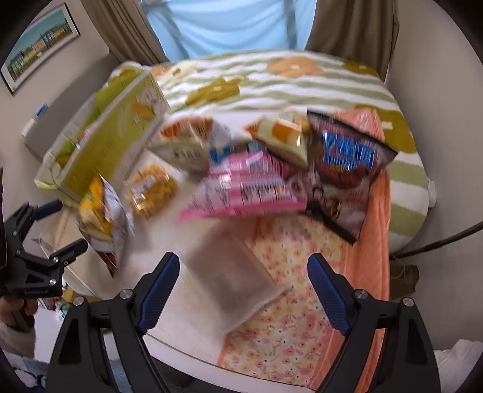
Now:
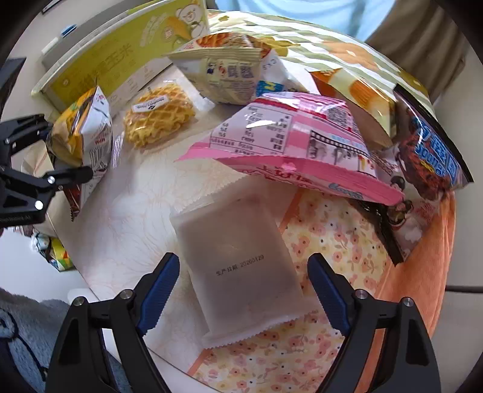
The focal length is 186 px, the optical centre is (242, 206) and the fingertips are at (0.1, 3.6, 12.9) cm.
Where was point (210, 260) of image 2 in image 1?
[210, 277]
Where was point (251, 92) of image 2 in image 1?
[206, 162]
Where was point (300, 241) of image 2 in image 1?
[267, 250]
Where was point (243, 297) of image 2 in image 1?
[236, 294]
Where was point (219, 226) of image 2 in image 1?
[210, 254]
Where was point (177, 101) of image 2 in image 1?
[162, 179]
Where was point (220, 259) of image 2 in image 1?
[216, 275]
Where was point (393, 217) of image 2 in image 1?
[328, 212]
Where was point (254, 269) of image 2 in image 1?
[235, 274]
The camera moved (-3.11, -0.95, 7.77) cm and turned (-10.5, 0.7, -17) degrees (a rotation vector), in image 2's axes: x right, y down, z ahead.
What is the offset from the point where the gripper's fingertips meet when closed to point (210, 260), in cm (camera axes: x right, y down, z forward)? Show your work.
Same point in image 1: (210, 277)
Lens distortion: too large to triangulate
Depth by eye ≈ 12.5 cm
Right of the camera ≈ -2.2 cm
Down from the camera ≈ 3.8 cm
From the fingertips = (right, down, depth) - fingertips = (-2.2, 3.8, 12.5) - (0.1, 3.6, 12.9) = (-2.3, 0.2, -0.4) cm
Between the fingers? maybe
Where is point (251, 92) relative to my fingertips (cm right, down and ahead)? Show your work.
Same point in image 1: (206, 162)
Lens distortion: too large to triangulate
Depth by eye ≈ 13.9 cm
Right of the camera ≈ 0.8 cm
Down from the camera ≈ -9.9 cm
From the fingertips = (right, down, depth) - fingertips = (0.8, -9.9, 13.9) - (0.1, 3.6, 12.9) = (0.7, -13.5, 1.0) cm
Between the fingers? no
